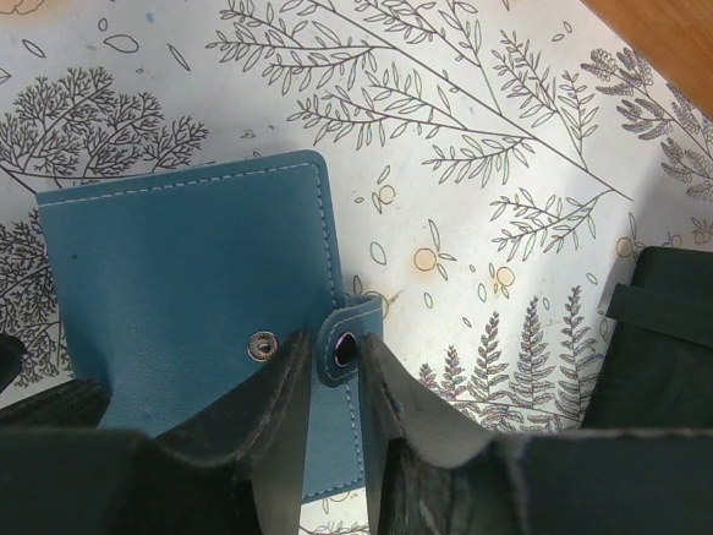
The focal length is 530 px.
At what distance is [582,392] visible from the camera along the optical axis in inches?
8.56

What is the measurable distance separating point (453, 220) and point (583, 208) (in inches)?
2.22

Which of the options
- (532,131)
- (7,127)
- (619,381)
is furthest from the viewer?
(619,381)

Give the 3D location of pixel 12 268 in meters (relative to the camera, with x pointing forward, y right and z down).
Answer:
(0.141, -0.094, 0.000)

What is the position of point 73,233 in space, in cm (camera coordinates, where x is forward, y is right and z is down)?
(13.0, -7.1, -0.9)

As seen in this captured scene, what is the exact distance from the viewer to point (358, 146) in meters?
0.17

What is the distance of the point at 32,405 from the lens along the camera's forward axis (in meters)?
0.11

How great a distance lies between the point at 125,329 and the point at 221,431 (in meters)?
0.07

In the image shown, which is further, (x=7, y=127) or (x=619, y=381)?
(x=619, y=381)

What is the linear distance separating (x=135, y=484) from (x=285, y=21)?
15.1 centimetres

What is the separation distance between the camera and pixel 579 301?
0.688 ft

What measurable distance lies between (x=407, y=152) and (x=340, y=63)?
1.39 inches

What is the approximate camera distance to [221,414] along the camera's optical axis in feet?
0.28

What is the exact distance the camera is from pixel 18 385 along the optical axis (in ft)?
0.48

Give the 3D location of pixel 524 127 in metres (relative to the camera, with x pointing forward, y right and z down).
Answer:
(0.190, 0.059, -0.049)

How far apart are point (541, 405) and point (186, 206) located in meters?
0.16

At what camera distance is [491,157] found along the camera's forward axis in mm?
187

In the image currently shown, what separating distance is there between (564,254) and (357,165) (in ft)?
0.29

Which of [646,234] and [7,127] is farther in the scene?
[646,234]

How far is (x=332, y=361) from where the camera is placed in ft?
0.49

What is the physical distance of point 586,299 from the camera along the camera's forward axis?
0.692 feet

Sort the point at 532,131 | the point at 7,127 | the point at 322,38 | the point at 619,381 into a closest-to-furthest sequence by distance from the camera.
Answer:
the point at 7,127 → the point at 322,38 → the point at 532,131 → the point at 619,381
